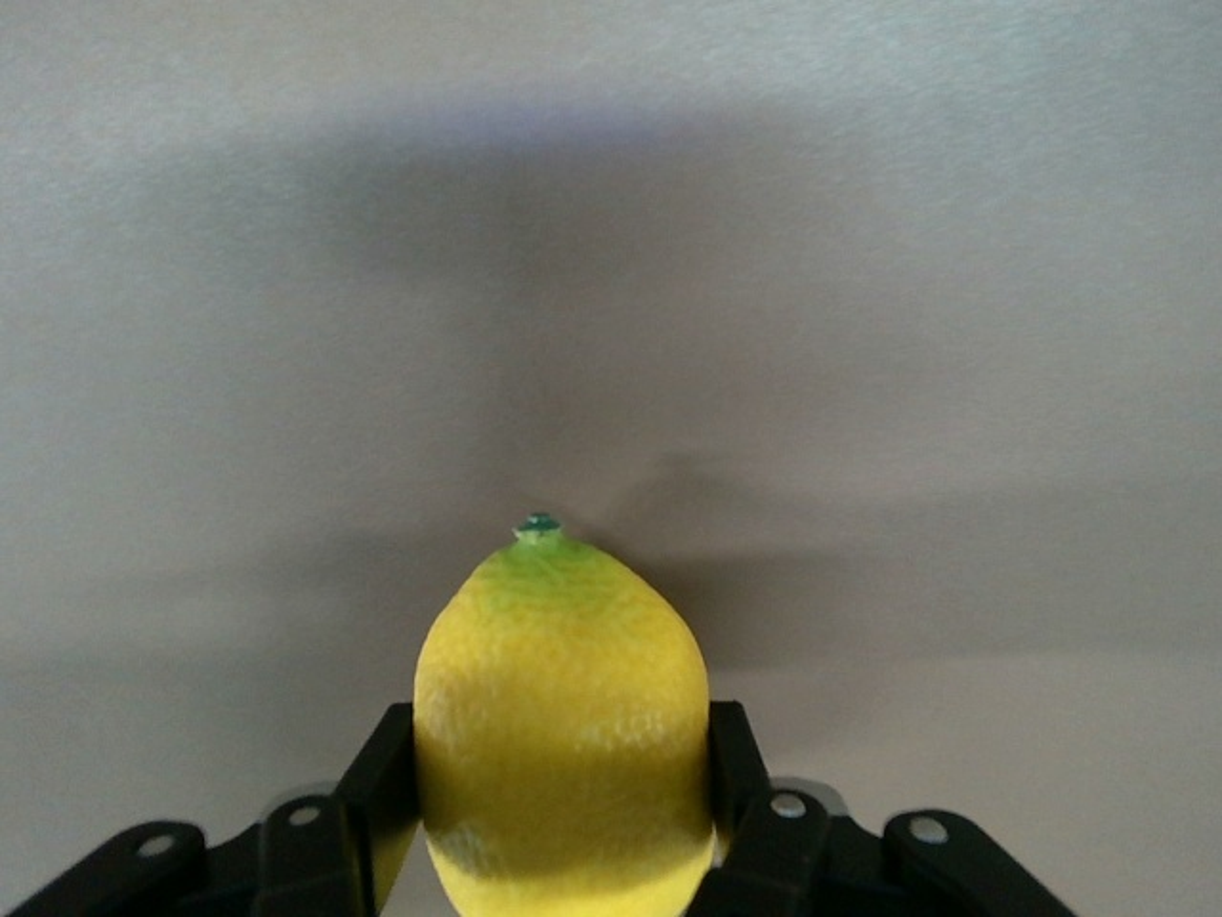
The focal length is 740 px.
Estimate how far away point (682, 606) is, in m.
0.175
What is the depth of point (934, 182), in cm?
13.3
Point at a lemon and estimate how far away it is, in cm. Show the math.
Location: (562, 707)
Edge pixels: (415, 715), (707, 715)
Apparent size = 707 - 415 = 292 px
Actual size ≈ 5.2 cm
Depth = focal length · actual size / apparent size = 740 · 5.2 / 292 = 13.2 cm
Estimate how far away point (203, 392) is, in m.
0.168
